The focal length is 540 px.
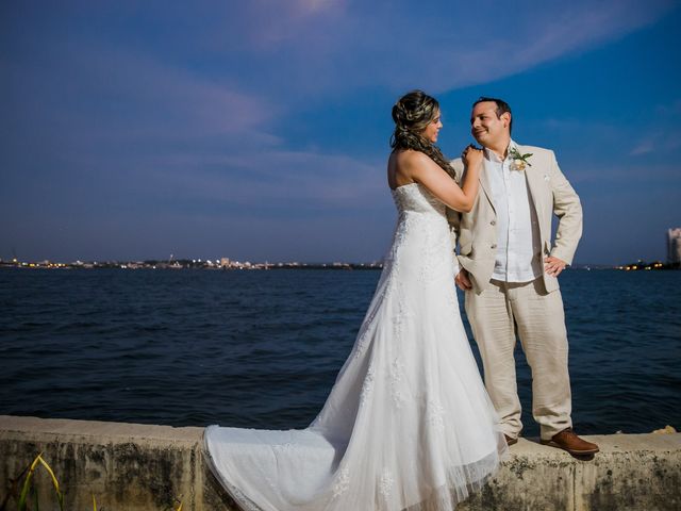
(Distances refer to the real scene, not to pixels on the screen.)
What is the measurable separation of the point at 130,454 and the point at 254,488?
2.57 feet

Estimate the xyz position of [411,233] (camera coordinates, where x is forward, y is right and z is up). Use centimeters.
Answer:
(345, 45, 14)

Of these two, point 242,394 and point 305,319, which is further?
point 305,319

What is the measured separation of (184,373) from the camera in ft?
42.6

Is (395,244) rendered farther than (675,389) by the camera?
No

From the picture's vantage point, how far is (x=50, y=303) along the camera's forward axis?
113 feet

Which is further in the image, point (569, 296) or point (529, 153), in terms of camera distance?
point (569, 296)

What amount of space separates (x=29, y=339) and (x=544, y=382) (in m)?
19.1

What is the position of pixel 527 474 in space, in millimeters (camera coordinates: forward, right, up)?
(3125, 1087, -1273)

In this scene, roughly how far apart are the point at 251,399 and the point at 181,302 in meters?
29.7

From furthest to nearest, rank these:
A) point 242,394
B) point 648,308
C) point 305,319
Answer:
point 648,308
point 305,319
point 242,394

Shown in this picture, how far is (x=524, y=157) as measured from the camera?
3.67m

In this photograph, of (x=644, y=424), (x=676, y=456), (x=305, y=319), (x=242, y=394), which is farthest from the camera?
(x=305, y=319)

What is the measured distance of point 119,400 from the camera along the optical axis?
1016 centimetres

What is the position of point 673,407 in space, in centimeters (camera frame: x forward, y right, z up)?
(1001, 620, -283)

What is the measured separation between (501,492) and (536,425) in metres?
6.33

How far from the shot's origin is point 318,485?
3023mm

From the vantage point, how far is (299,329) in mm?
22750

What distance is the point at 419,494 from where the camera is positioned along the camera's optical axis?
2.91m

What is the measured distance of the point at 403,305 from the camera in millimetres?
3281

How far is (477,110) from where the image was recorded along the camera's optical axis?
3.71 metres

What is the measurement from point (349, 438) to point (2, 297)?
43324 mm

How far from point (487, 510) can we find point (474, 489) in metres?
0.25
